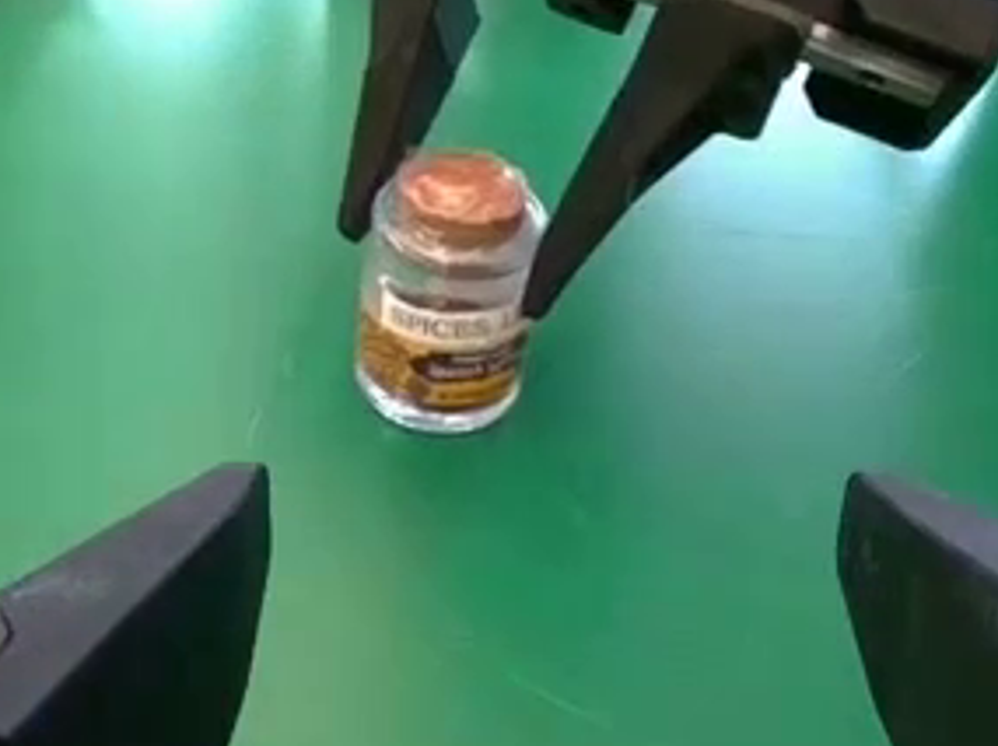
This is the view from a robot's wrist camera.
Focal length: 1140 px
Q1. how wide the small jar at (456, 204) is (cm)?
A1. 3.4 centimeters.

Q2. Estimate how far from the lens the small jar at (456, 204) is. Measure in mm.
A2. 236 millimeters.

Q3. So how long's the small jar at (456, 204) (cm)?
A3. 6.4 centimeters.

